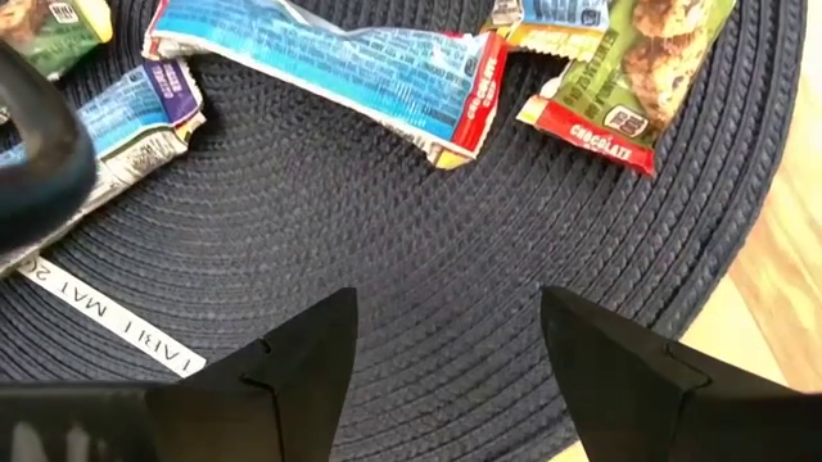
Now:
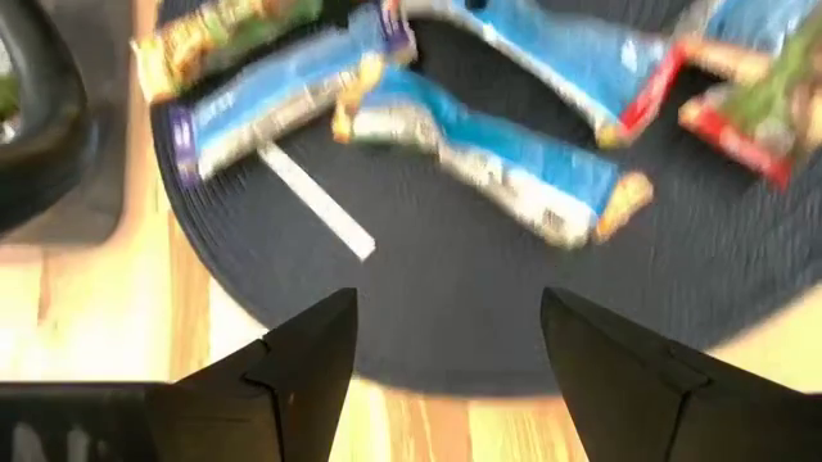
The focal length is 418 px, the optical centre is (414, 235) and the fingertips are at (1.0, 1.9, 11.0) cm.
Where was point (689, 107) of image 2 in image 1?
[528, 104]
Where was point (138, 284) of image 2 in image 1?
out of view
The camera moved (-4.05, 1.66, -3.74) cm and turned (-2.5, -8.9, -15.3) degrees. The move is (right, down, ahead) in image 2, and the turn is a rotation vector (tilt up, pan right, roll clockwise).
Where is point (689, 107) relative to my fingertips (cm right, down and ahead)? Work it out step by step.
In image 1: (528, 104)
Lens distortion: small
With the camera's turn undone = (528, 104) rotated by (2.5, 8.9, 15.3) degrees = (639, 121)
Disparity in x = 639 - 689 = -50 px
Pixels from centre = 639 - 414 = 225 px
Depth = (focal length · move right - pixels from centre · move ahead) / disparity = (418 · (-4.05) - 225 · (-3.74)) / (-50) = (-1692.9 - (-841.5)) / (-50) = -851.4 / (-50) = 17.0 cm
Right of the camera ≈ 11.4 cm
Down from the camera ≈ -5.3 cm
From the fingertips = (right, down, depth) - fingertips = (11.4, -5.3, 17.0) - (1.0, 1.9, 11.0) = (10.4, -7.2, 6.0) cm
Between the fingers? no
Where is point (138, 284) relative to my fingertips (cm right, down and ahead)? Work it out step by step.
In image 1: out of view, so can't triangulate
Depth by eye ≈ 23.4 cm
Right of the camera ≈ -15.7 cm
Down from the camera ≈ 2.8 cm
From the fingertips = (right, down, depth) - fingertips = (-15.7, 2.8, 23.4) - (1.0, 1.9, 11.0) = (-16.7, 0.9, 12.4) cm
Between the fingers? no
